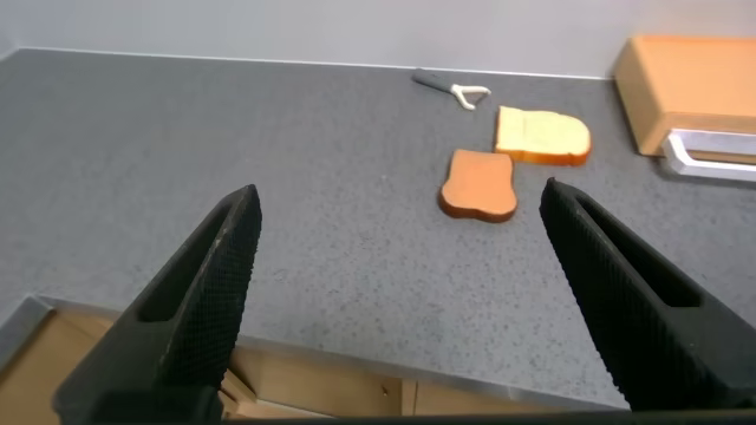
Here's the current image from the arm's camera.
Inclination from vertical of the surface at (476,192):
89°
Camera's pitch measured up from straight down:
40°
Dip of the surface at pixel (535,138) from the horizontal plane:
1°
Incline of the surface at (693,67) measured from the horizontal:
0°
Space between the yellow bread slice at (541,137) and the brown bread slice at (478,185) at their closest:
1.5 cm
